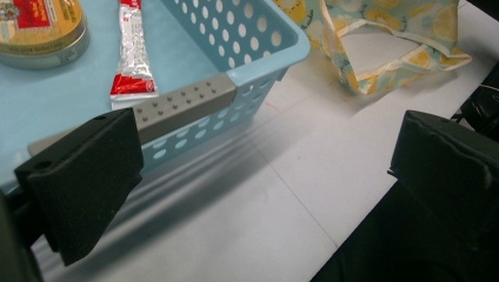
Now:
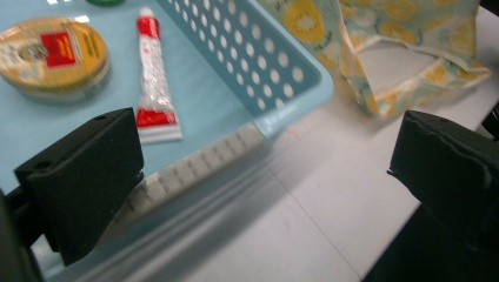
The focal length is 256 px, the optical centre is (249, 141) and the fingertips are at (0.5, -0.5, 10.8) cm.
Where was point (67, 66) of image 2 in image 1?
[39, 26]
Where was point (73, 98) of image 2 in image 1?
[47, 62]
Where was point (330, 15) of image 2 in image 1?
out of view
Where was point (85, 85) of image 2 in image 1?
[58, 47]
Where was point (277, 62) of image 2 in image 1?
[256, 28]
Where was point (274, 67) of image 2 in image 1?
[254, 33]
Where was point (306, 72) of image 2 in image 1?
[284, 35]
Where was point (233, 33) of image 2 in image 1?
[215, 2]
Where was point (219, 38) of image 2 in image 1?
[201, 9]
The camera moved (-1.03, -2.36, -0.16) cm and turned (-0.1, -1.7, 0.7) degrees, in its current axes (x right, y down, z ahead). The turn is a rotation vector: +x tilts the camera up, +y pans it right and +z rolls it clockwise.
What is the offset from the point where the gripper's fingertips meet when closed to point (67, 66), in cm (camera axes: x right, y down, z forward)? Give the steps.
In image 1: (39, 26)
Lens distortion: small
Corrected for the turn = (39, 26) rotated by (0.1, 1.7, -0.7) degrees = (50, 31)
Disparity in y = 31 - 66 = -35 px
Pixels from centre = 31 - 141 = -110 px
Depth = (focal length * move down - pixels from centre * move ahead) / disparity = (256 * (-2.36) - (-110) * (-0.16)) / (-35) = (-604.16 - 17.6) / (-35) = -621.76 / (-35) = 17.8 cm
Right of the camera ~ -12.8 cm
Down from the camera ~ -5.3 cm
Offset = (right, down, depth) - fingertips = (-12.8, -5.3, 17.8) - (0.5, -0.5, 10.8) = (-13.3, -4.8, 7.0) cm
Between the fingers? no
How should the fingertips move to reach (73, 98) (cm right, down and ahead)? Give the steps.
In image 1: (47, 62)
Lens distortion: small
Corrected for the turn = (47, 62) rotated by (0.1, 1.7, -0.7) degrees = (58, 66)
Disparity in y = 66 - 98 = -32 px
Pixels from centre = 66 - 141 = -75 px
Depth = (focal length * move down - pixels from centre * move ahead) / disparity = (256 * (-2.36) - (-75) * (-0.16)) / (-32) = (-604.16 - 12) / (-32) = -616.16 / (-32) = 19.3 cm
Right of the camera = (x - centre x) * depth / focal length = (73 - 249) * 19.3 / 256 = -13.3 cm
Down from the camera = (y - centre y) * depth / focal length = (98 - 141) * 19.3 / 256 = -3.2 cm
Offset = (right, down, depth) - fingertips = (-13.3, -3.2, 19.3) - (0.5, -0.5, 10.8) = (-13.8, -2.7, 8.5) cm
Between the fingers? no
